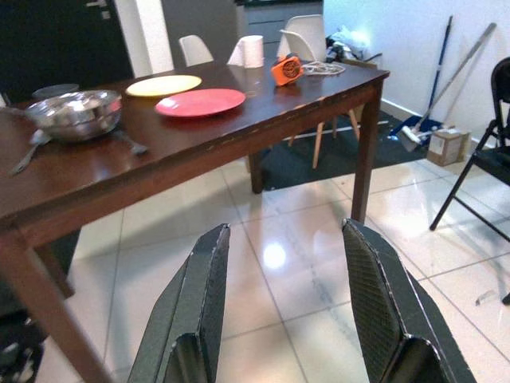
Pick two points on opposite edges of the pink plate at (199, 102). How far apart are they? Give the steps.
Physical span ~ 21.5 cm
Edges: (155, 107), (245, 98)
Span in the image = sqrt((245 - 155)**2 + (107 - 98)**2) = 90 px
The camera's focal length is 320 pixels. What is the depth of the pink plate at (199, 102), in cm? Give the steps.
Depth = focal length * physical span / span in the image = 320 * 21.5 / 90 = 76.4 cm
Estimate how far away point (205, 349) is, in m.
0.07
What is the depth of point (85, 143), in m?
0.63
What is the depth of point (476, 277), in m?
1.15
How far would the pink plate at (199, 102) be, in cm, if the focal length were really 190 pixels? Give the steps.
Depth = focal length * physical span / span in the image = 190 * 21.5 / 90 = 45.4 cm
